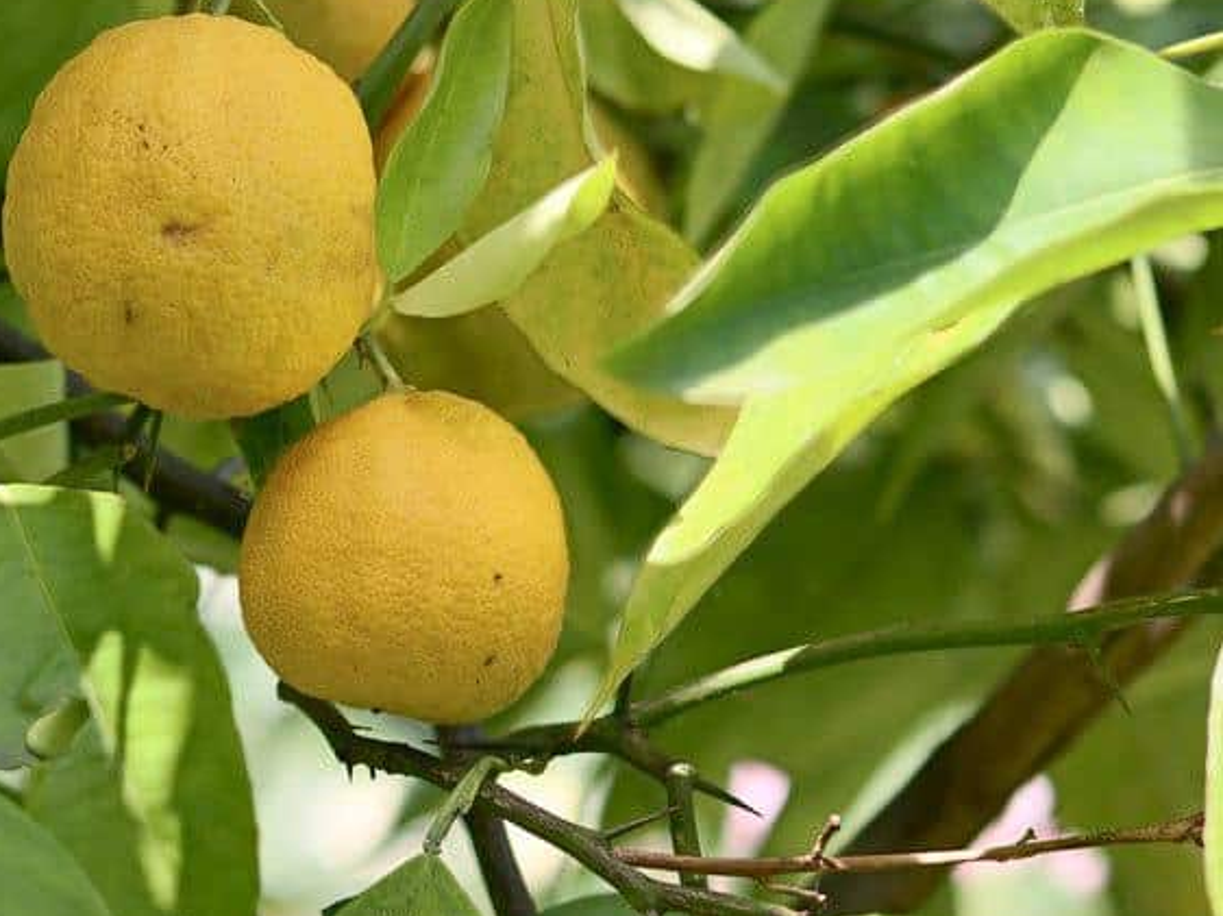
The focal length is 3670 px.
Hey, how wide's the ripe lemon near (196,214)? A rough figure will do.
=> 7 cm.
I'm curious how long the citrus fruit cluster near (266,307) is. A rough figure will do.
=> 13 cm.
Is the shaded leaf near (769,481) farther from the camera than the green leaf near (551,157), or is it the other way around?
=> The green leaf.
